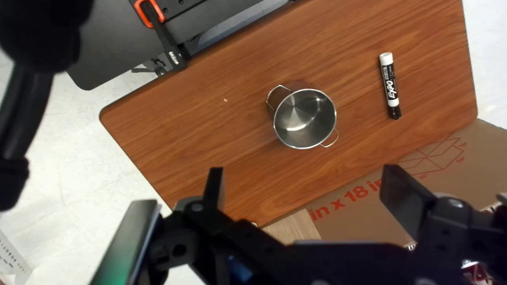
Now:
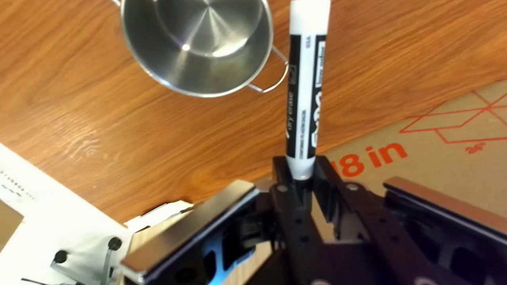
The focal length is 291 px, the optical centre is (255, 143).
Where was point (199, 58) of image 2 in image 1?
[284, 131]
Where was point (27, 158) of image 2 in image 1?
[161, 192]
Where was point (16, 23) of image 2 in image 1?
[195, 113]
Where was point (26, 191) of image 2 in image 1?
[12, 264]
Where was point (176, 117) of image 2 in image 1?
[262, 164]
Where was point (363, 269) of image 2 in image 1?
on the gripper
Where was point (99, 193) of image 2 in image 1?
hidden
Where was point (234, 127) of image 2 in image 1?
[294, 170]
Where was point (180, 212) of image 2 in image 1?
hidden
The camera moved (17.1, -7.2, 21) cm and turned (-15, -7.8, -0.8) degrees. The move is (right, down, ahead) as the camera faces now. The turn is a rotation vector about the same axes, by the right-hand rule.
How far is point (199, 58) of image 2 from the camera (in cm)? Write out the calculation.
Same point in image 1: (284, 131)
Lens distortion: small
Without the rotation = (284, 131) rotated by (15, 7.8, 0.8) degrees = (328, 51)
Disparity in x = 328 − 199 = 129 px
Pixels from centre = 328 − 255 = 73 px
Depth = (focal length × move right − pixels from centre × move ahead) / disparity = (291 × 17.1 − 73 × 21) / 129 = (4976.1 − 1533) / 129 = 3443.1 / 129 = 26.7 cm
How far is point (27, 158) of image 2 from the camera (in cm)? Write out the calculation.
Same point in image 1: (161, 192)
Lens distortion: small
Without the rotation = (161, 192) rotated by (15, 7.8, 0.8) degrees = (204, 114)
Disparity in x = 204 − 27 = 177 px
Pixels from centre = 204 − 255 = -51 px
Depth = (focal length × move right − pixels from centre × move ahead) / disparity = (291 × 17.1 − (-51) × 21) / 177 = (4976.1 − (-1071)) / 177 = 6047.1 / 177 = 34.2 cm
